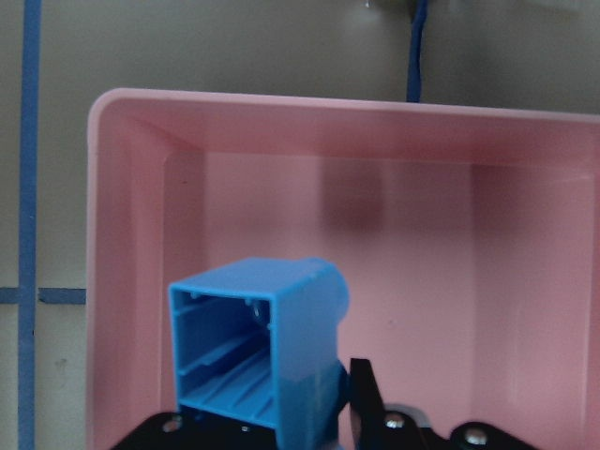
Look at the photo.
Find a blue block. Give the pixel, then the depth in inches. <257, 352>, 7.0 in
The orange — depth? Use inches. I don't see the orange anywhere in the frame.
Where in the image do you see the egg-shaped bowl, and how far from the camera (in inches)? I don't see the egg-shaped bowl anywhere in the frame.
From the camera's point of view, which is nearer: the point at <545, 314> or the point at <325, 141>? The point at <325, 141>.
